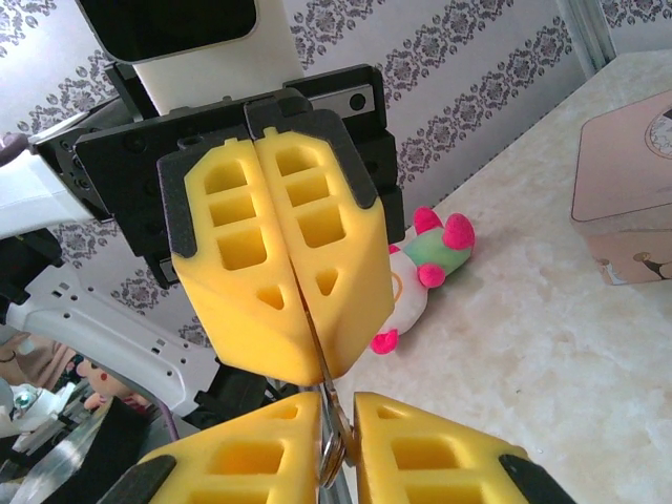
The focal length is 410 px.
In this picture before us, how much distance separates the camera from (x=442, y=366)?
456mm

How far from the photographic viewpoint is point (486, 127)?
753mm

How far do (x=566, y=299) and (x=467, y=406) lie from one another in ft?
0.49

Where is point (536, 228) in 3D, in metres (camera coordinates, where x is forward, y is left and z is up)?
(0.519, -0.252, 0.036)

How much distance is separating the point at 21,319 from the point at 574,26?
902 mm

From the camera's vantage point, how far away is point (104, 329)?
1.289ft

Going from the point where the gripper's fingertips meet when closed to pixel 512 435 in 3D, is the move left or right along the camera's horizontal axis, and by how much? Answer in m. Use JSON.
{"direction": "right", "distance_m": 0.152}

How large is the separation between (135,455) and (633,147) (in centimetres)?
76.0

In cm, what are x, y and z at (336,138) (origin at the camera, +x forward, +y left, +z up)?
(11.3, 0.0, 3.2)

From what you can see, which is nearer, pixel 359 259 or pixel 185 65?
pixel 359 259

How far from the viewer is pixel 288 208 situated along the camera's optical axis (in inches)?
3.90

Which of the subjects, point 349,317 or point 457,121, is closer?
point 349,317

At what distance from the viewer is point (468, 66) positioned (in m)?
0.71

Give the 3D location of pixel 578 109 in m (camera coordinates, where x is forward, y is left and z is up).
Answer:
(0.648, -0.383, 0.233)

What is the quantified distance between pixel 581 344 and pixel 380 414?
0.37 metres

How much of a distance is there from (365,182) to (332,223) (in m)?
0.01

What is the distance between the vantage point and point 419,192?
77.2 cm

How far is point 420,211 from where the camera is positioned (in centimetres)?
57.6

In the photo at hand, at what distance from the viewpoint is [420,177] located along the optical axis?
0.76 meters

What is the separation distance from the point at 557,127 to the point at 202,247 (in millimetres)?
705

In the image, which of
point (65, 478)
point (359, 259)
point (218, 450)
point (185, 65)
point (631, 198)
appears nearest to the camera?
point (218, 450)

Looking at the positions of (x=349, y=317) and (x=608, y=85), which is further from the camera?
(x=608, y=85)

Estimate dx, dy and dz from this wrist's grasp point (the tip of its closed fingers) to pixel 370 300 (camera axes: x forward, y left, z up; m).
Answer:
(0.001, -0.007, 0.025)

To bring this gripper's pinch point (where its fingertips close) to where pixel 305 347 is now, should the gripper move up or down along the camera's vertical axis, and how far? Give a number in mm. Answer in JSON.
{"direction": "up", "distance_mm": 17}

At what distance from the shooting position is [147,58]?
11.2cm

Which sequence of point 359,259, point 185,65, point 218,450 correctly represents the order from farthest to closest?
point 185,65, point 359,259, point 218,450

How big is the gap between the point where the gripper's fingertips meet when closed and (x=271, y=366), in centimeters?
1.8
